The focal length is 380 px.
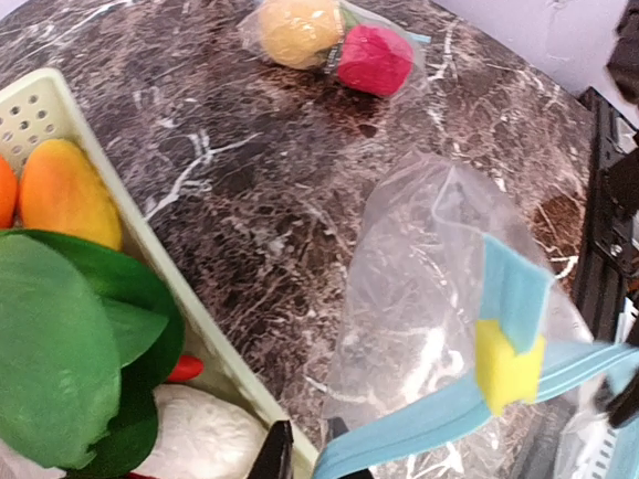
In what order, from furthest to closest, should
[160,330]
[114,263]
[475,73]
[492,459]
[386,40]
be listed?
[475,73] > [386,40] > [492,459] > [114,263] > [160,330]

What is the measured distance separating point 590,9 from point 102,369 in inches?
25.44

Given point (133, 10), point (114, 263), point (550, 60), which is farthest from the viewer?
point (550, 60)

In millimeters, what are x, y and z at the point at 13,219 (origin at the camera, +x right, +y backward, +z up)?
(-189, -182, 12)

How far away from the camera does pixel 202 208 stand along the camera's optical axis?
0.851 ft

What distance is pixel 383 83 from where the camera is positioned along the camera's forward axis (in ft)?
0.997

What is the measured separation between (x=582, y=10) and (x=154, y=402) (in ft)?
2.127

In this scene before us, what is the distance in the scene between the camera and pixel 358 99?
32.9 centimetres

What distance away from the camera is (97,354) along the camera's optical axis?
0.109 meters

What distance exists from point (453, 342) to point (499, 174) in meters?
0.174

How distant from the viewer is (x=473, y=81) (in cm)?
38.0

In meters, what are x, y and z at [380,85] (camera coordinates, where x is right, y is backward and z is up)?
(0.054, -0.307, 0.133)

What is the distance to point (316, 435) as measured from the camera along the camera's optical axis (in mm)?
218

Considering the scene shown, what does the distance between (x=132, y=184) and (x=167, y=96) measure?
90 mm

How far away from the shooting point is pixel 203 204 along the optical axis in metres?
0.261

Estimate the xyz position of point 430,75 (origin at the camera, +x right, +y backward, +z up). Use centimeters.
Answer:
(12.0, -36.7, 17.3)

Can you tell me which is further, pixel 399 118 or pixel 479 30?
pixel 479 30

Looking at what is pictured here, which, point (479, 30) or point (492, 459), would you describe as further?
point (479, 30)

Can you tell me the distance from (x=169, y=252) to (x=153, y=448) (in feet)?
0.433

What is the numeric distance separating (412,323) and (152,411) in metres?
0.175

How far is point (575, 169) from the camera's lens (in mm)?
366

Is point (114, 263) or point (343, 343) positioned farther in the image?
point (343, 343)

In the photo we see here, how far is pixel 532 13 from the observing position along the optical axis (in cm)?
43.1
